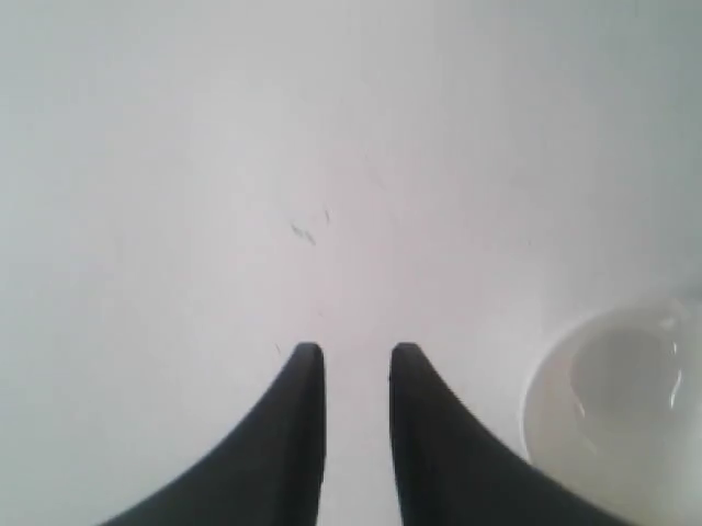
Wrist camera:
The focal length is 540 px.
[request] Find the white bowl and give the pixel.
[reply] <619, 406>
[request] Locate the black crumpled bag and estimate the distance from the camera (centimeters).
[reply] Not in the image
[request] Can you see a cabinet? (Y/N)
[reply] N
